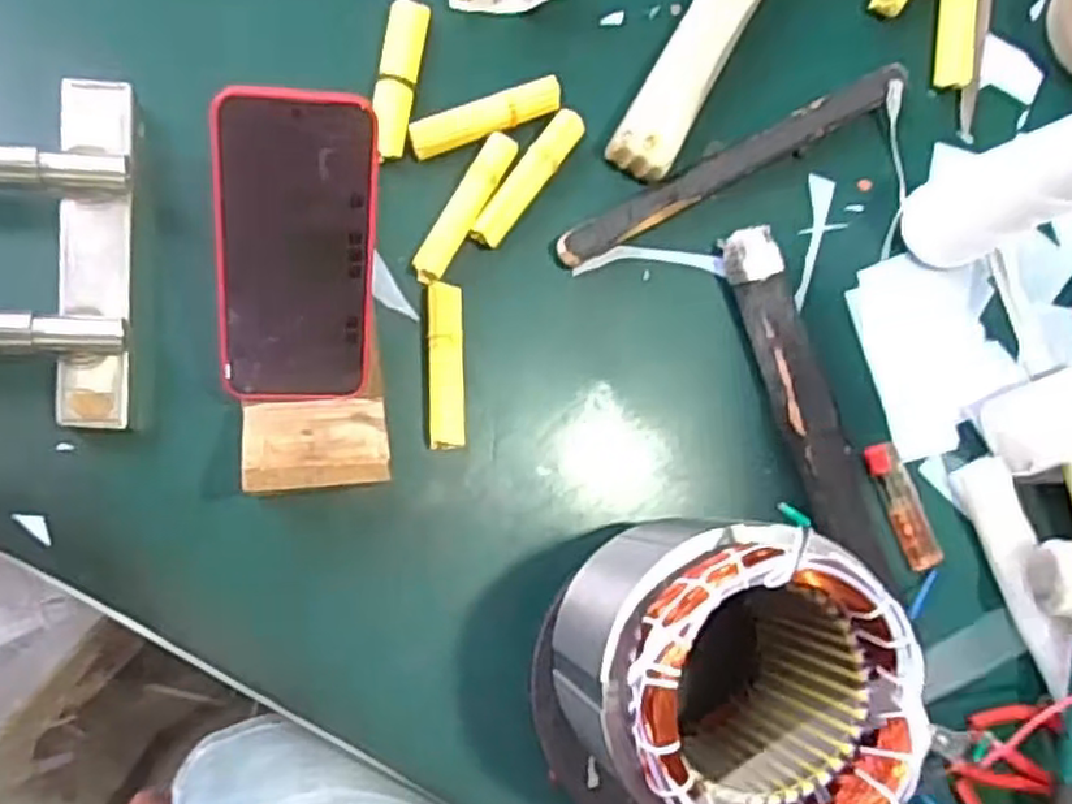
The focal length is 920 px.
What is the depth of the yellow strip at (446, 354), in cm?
56.3
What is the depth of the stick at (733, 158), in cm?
59.2
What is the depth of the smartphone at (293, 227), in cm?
49.1
